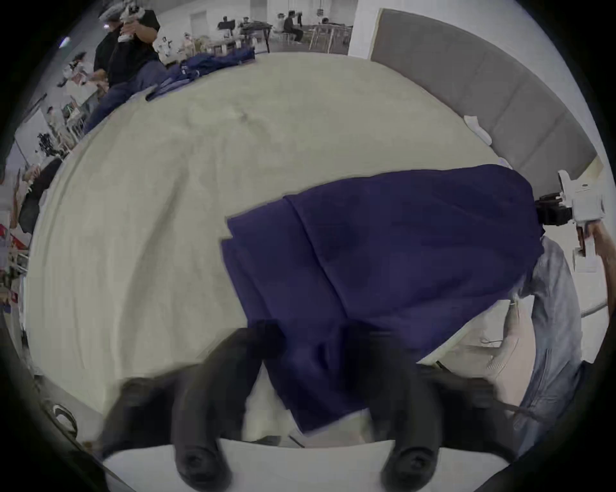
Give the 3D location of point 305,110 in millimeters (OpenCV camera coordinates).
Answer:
(-5, -223, 246)

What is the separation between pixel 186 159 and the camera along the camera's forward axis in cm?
19.2

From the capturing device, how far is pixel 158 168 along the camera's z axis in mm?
186

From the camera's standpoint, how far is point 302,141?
0.22 m

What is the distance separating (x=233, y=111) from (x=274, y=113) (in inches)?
2.97

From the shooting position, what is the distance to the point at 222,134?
212 millimetres

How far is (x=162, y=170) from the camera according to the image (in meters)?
0.18

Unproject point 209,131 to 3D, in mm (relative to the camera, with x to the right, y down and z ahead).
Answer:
(-149, -174, 215)

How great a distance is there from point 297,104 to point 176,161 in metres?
0.22

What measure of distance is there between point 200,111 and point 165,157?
0.438 ft

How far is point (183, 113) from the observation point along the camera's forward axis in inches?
9.62

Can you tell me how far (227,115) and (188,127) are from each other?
71 millimetres

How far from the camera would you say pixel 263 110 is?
0.786 ft

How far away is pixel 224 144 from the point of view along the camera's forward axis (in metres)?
0.20

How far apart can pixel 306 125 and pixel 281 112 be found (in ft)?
0.18

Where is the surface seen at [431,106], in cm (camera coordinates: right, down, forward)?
(38.6, -44.4, 37.3)

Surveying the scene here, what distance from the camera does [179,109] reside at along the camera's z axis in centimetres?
25.3

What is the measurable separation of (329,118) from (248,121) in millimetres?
126
